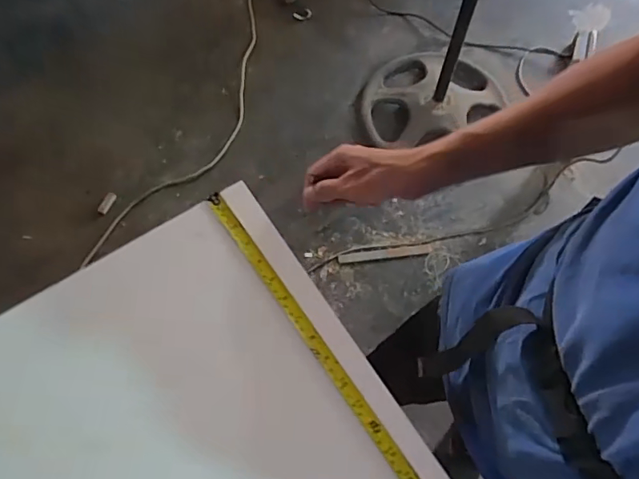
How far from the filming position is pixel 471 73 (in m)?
1.61

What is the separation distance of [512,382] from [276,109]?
55.45 inches

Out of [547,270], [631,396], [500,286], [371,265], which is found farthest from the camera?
[371,265]

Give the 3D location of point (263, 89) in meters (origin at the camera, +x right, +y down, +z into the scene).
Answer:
(-0.190, -0.504, 1.670)

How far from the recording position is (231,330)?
54.9cm

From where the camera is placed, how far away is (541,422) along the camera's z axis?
1.189 ft

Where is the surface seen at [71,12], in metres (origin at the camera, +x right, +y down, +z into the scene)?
(-0.798, -0.731, 1.600)

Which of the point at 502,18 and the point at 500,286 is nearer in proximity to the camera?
the point at 500,286

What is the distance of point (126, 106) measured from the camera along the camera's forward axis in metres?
1.63

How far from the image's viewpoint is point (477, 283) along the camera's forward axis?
1.800ft

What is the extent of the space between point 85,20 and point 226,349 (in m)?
1.52

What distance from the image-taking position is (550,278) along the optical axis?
0.39 m

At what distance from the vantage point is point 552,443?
0.35 meters

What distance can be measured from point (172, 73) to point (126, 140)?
0.29 meters

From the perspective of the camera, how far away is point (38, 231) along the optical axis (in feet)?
4.87

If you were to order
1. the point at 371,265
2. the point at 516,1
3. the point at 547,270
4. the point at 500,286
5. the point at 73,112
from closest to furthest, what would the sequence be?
1. the point at 547,270
2. the point at 500,286
3. the point at 371,265
4. the point at 73,112
5. the point at 516,1

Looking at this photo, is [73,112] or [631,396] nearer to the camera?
[631,396]

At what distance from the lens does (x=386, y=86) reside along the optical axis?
5.399 feet

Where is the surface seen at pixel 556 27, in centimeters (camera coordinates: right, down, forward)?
(84.7, -75.8, 178.0)

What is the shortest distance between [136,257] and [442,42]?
4.899ft

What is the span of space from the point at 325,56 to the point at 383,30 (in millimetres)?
231

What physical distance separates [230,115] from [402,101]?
0.59 metres

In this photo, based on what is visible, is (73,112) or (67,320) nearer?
(67,320)
